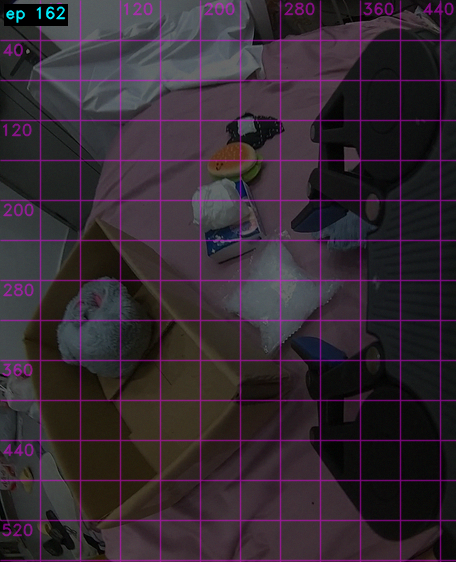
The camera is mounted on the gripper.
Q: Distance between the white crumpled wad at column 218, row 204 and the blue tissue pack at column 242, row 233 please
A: Straight line: 3 cm.
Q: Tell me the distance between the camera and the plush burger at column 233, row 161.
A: About 23 cm.
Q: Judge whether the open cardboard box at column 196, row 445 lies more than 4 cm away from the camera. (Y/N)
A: Y.
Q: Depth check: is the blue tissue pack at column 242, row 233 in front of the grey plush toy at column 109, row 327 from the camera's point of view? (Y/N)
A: N.
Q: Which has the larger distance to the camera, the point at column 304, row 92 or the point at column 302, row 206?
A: Probably the point at column 304, row 92.
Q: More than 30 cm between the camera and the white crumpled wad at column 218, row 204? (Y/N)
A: N.
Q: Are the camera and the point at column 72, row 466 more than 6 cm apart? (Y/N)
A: Y.
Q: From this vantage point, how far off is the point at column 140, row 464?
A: 17 cm.
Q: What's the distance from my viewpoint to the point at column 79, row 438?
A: Roughly 15 cm from the viewpoint.
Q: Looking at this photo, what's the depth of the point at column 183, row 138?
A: That's 34 cm.
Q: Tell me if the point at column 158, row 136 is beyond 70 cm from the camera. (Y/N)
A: N.
